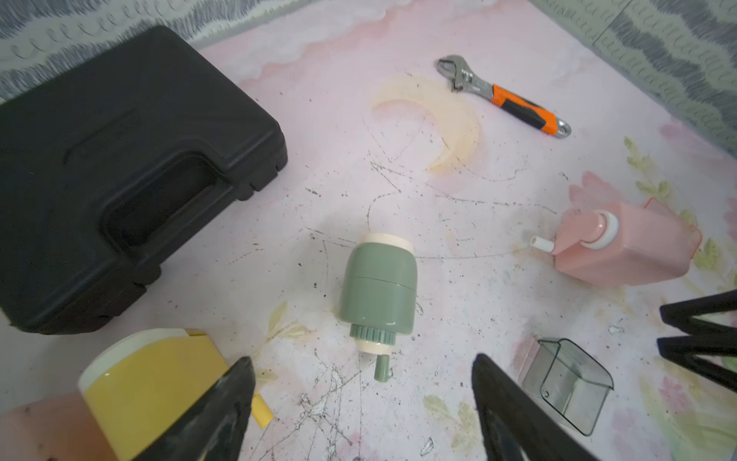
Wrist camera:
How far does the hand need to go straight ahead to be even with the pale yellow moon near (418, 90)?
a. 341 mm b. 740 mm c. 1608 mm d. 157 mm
a.
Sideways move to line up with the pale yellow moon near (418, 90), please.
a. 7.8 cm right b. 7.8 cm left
a.
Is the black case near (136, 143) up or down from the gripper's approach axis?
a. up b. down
a.
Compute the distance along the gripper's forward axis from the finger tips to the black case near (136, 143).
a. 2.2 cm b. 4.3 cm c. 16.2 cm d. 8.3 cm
c.
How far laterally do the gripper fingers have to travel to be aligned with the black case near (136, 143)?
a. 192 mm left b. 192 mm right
a.
